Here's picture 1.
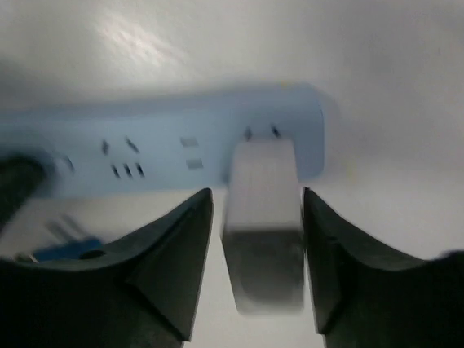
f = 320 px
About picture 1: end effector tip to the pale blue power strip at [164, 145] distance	5.0cm
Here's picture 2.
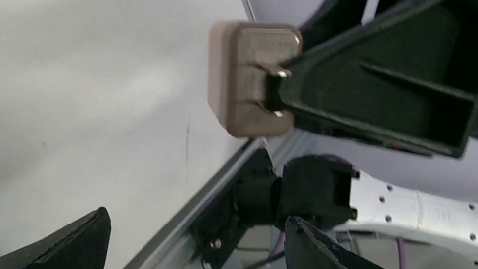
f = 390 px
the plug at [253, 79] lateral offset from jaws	right: 2.0cm
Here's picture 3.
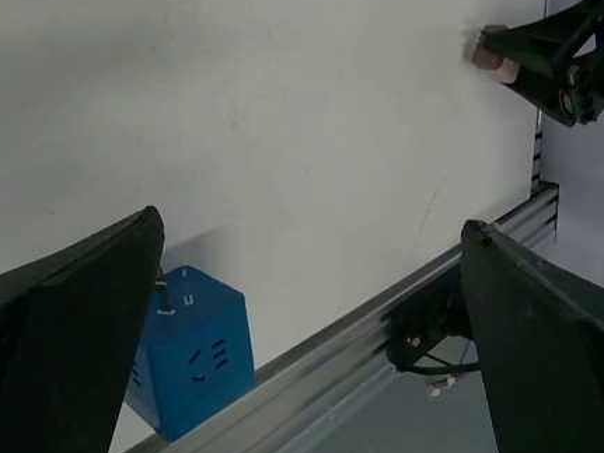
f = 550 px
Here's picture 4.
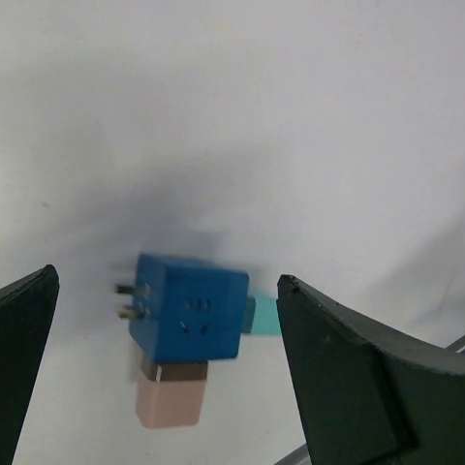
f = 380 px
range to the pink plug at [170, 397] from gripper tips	12.3cm
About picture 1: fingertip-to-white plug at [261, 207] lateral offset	right: 0.3cm
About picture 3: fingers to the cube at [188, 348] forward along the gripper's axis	1.9cm
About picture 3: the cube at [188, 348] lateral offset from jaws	left: 6.6cm
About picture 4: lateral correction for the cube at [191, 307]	right
